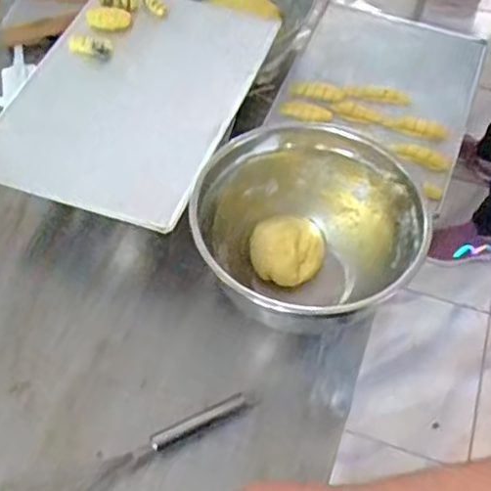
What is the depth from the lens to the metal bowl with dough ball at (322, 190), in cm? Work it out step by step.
Edge pixels: (189, 224), (431, 224)
Physical size across the view ≈ 25.5 cm
Size in the image = 431 − 189 = 242 px
Focal length ≈ 660 px
Distance = focal length × physical size / size in the image = 660 × 25.5 / 242 = 69.5 cm
